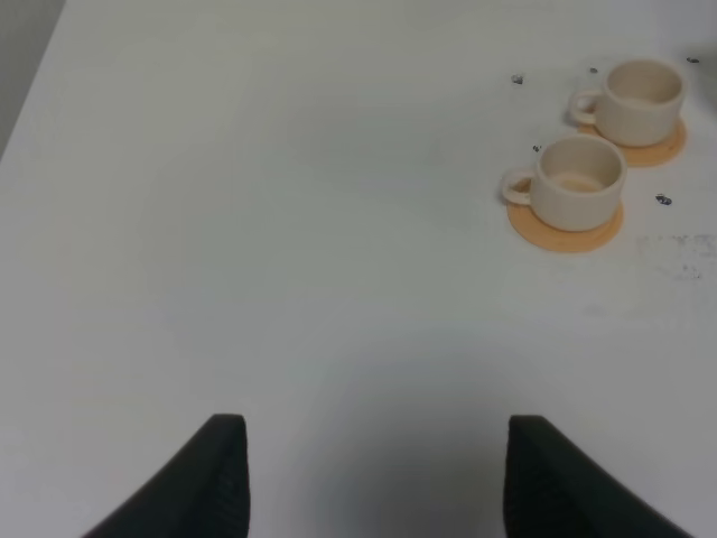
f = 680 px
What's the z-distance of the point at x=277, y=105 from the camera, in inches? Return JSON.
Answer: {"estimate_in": 19.6}
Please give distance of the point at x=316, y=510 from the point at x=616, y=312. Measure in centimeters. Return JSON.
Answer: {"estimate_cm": 19.4}
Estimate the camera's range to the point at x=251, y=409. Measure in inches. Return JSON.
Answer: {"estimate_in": 14.1}
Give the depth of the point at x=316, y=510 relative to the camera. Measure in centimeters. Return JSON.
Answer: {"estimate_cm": 32.6}
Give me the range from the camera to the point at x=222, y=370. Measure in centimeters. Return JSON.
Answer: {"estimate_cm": 37.3}
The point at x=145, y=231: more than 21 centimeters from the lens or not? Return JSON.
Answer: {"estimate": true}
